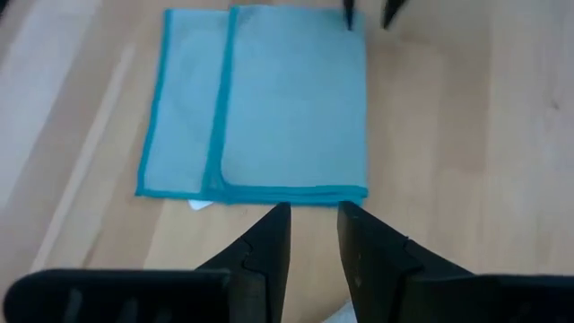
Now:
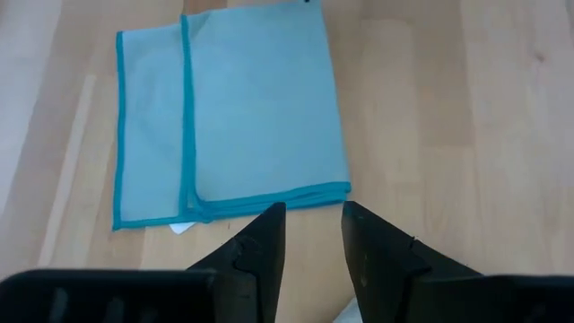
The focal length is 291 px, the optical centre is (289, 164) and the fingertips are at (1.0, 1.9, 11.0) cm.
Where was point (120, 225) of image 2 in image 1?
[142, 192]
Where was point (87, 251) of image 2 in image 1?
[104, 211]
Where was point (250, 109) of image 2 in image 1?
[283, 104]
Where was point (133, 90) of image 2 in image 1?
[173, 65]
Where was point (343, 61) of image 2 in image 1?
[376, 77]
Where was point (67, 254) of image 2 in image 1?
[84, 213]
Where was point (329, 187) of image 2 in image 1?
[348, 190]
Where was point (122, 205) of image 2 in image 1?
[147, 173]
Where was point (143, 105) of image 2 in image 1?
[180, 81]
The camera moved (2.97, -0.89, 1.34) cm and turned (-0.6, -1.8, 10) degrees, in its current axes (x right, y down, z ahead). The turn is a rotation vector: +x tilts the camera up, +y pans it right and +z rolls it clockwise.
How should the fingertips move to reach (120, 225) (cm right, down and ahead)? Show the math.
Same point in image 1: (142, 192)
Lens distortion: small
Without the rotation = (142, 192) rotated by (0.6, 1.8, -10) degrees = (160, 212)
Shift in x = 160 - 120 = 40 px
Pixels from centre = 160 - 289 = -129 px
Depth = (focal length * move right - pixels from centre * move ahead) / shift = (291 * 2.97 - (-129) * 1.34) / 40 = (864.27 - (-172.86)) / 40 = 1037.13 / 40 = 25.9 cm
Right of the camera = (x - centre x) * depth / focal length = (120 - 289) * 25.9 / 291 = -15.0 cm
Down from the camera = (y - centre y) * depth / focal length = (225 - 164) * 25.9 / 291 = 5.4 cm
From the fingertips = (right, down, depth) - fingertips = (-15.0, 5.4, 25.9) - (1.0, 1.9, 11.0) = (-16.0, 3.5, 14.9) cm
If I closed now, would that point be between the fingertips? no
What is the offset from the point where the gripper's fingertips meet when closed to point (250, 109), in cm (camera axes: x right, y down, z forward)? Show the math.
Same point in image 1: (283, 104)
Lens distortion: small
Without the rotation = (283, 104) rotated by (0.6, 1.8, -10) degrees = (281, 102)
Shift in x = 281 - 250 = 31 px
Pixels from centre = 281 - 289 = -8 px
Depth = (focal length * move right - pixels from centre * move ahead) / shift = (291 * 2.97 - (-8) * 1.34) / 31 = (864.27 - (-10.72)) / 31 = 874.99 / 31 = 28.2 cm
Right of the camera = (x - centre x) * depth / focal length = (250 - 289) * 28.2 / 291 = -3.8 cm
Down from the camera = (y - centre y) * depth / focal length = (109 - 164) * 28.2 / 291 = -5.3 cm
From the fingertips = (right, down, depth) - fingertips = (-3.8, -5.3, 28.2) - (1.0, 1.9, 11.0) = (-4.8, -7.2, 17.2) cm
If I closed now, would that point be between the fingertips? no
